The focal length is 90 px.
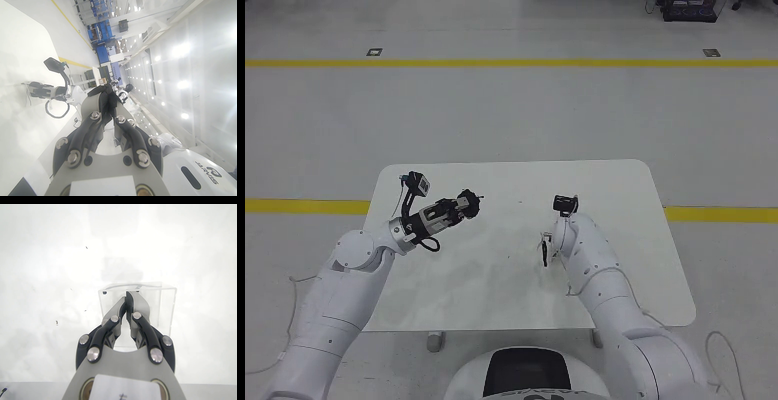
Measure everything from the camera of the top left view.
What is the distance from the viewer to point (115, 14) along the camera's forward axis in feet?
16.078

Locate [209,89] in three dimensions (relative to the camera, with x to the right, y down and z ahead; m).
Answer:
(3.210, -0.303, 3.580)

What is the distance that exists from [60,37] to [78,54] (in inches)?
33.28

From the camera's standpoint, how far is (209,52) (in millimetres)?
3319

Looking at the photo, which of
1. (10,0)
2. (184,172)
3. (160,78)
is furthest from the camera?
(160,78)

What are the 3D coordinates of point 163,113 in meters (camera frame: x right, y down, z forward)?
(2.749, 0.989, 6.074)

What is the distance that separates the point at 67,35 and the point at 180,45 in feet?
14.615

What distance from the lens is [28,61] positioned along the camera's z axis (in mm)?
359

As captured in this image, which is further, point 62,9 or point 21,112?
point 62,9

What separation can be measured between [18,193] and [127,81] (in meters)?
6.741

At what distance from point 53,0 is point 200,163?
11.748 feet

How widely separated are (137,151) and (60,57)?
2298 mm

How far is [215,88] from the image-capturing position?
3413 mm

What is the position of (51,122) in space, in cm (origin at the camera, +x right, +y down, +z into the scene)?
(-33.3, 12.0, 42.3)

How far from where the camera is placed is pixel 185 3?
3.603 meters

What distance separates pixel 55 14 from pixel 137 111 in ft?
20.267

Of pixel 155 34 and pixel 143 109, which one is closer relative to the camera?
pixel 155 34

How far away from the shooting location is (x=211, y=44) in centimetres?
322.4

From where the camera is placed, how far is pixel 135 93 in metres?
7.138

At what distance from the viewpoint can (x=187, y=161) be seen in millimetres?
396

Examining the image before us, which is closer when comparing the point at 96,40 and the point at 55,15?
the point at 55,15

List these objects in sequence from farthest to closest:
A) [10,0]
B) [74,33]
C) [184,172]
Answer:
[74,33]
[10,0]
[184,172]

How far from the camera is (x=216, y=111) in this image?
3.585 meters
